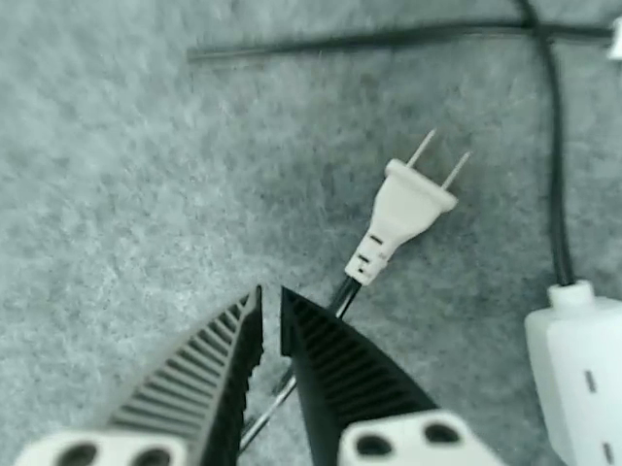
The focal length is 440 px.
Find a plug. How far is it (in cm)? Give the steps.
Location: (409, 203)
Edge pixels: (382, 184), (423, 230)
Size in the image = sqrt((423 - 382)**2 + (230 - 184)**2) = 62 px
Real size ~ 1.9 cm
Distance = focal length * real size / size in the image = 440 * 1.9 / 62 = 13.5 cm
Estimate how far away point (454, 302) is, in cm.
14.8
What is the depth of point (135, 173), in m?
0.157
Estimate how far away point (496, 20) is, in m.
0.143
